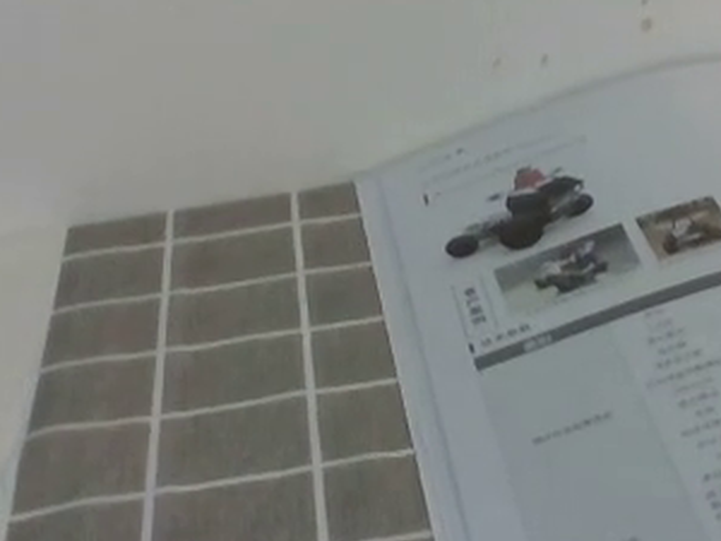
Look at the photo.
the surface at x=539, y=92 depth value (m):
0.57
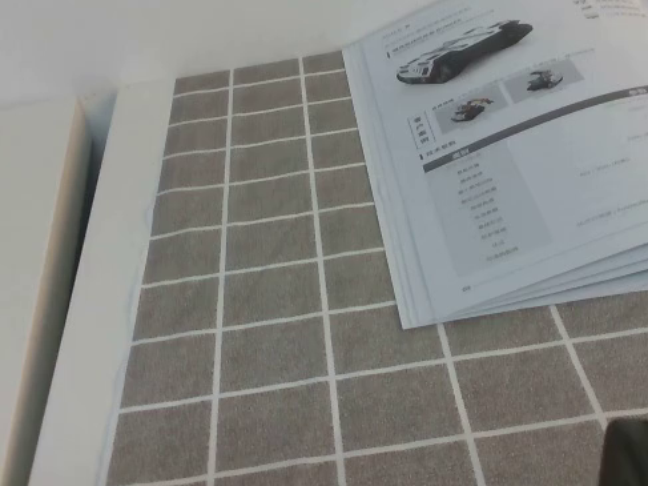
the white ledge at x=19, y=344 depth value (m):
0.38
